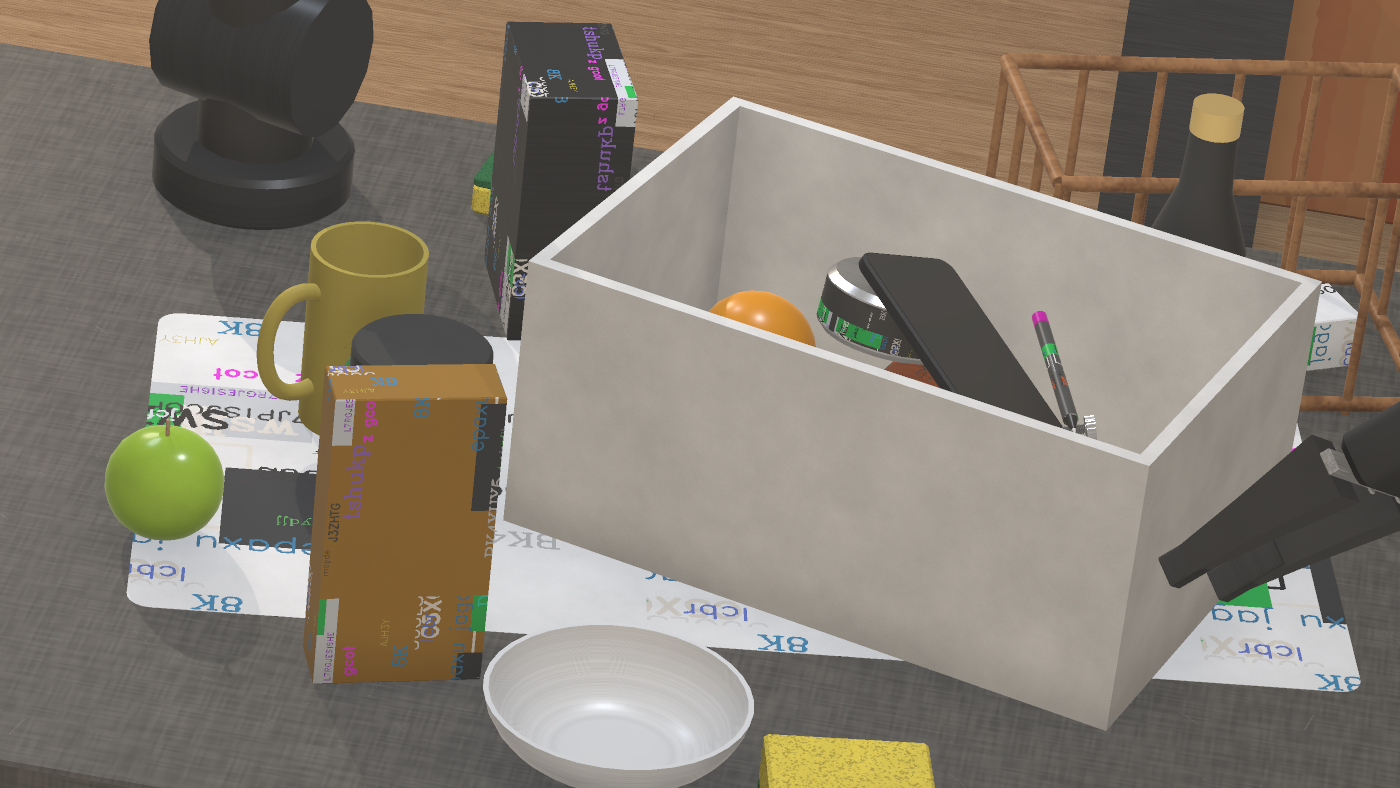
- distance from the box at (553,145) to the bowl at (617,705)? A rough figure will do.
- Around 44 cm, point to point.
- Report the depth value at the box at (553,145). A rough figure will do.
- It's roughly 333 cm from the lens.
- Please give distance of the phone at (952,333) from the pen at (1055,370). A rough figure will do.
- About 6 cm.
